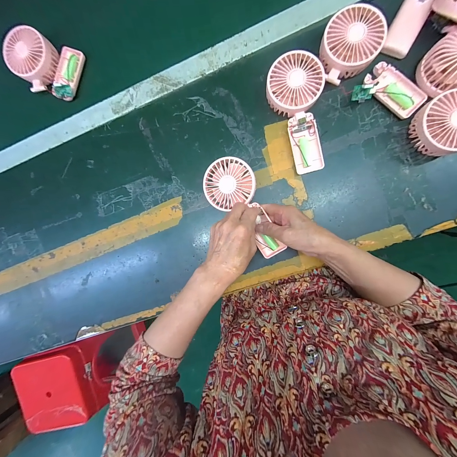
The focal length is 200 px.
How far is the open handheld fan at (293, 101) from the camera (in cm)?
33.4
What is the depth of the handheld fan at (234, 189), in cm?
33.6
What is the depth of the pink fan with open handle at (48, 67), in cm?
38.4
